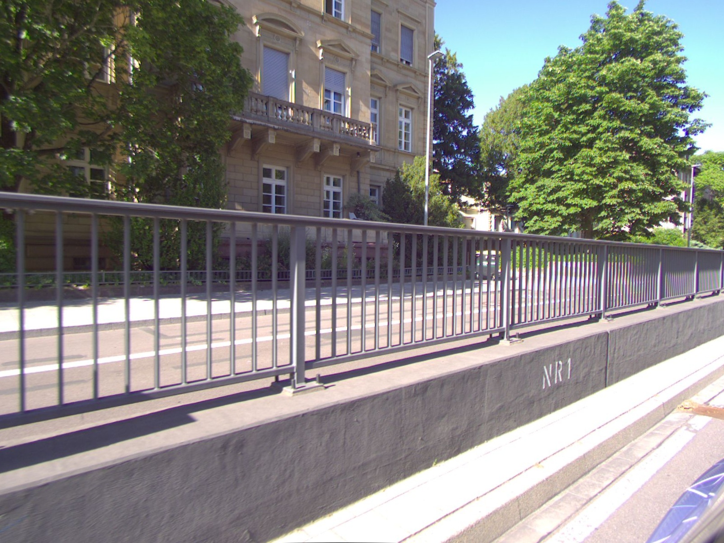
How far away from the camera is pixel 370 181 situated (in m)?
21.9

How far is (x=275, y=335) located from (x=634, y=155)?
28434 millimetres

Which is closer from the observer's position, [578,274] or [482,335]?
[578,274]

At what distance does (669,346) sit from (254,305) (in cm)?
741

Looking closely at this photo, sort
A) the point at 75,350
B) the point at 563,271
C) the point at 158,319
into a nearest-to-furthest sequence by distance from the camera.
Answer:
the point at 563,271
the point at 75,350
the point at 158,319

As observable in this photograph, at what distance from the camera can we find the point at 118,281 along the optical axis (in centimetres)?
1062

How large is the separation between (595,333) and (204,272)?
10754 millimetres

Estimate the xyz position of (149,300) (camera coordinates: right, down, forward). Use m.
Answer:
(-4.82, 0.62, 9.96)

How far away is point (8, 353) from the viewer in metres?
5.57

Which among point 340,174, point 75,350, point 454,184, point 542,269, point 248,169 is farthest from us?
point 454,184

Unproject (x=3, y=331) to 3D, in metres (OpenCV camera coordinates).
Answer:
(-5.33, 0.86, 6.45)

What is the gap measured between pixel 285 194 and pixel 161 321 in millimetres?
10246

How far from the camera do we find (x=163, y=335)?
704cm

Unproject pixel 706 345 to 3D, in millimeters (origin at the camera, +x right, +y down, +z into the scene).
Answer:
(5849, 1209, 7953)

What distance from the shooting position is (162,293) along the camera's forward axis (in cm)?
213

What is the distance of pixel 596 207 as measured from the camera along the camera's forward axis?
26771mm

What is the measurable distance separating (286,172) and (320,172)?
1.53 metres

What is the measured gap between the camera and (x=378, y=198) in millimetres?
18905

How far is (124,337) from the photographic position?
6.81m

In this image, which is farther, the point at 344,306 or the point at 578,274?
the point at 344,306

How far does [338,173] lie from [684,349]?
14386mm

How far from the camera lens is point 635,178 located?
76.6 ft

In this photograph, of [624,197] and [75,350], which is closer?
[75,350]
